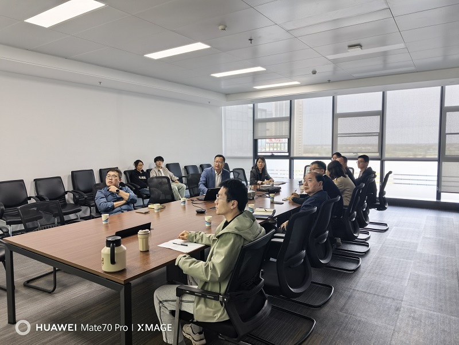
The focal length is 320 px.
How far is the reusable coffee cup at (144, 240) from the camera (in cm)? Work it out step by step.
Edges: (143, 229), (143, 251)
Real size ~ 16.5 cm
Apparent size = 251 - 229 = 22 px
Distance from the camera = focal length * real size / apparent size = 320 * 16.5 / 22 = 240.0 cm
